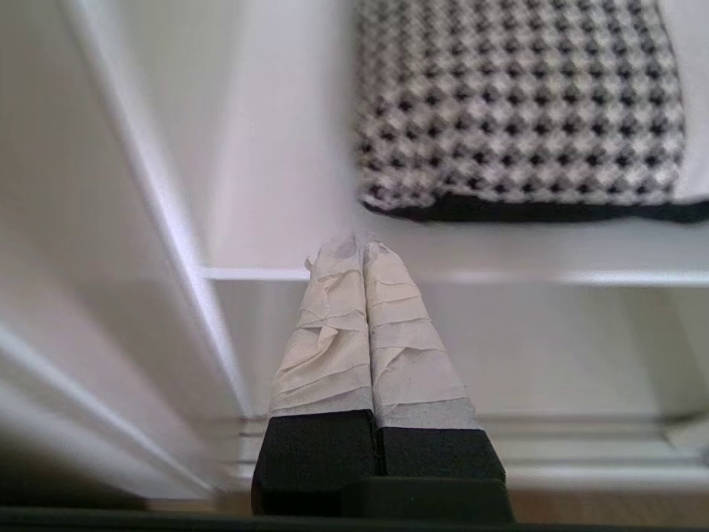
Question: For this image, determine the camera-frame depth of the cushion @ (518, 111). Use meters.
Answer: 0.364 meters

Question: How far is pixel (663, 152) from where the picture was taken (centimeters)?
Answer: 36.6 centimeters

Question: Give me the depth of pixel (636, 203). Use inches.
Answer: 15.1 inches

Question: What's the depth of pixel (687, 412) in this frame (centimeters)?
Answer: 82.2 centimeters

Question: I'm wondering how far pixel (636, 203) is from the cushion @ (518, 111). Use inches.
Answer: 4.6 inches

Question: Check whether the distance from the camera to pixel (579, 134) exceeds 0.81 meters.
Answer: Nope

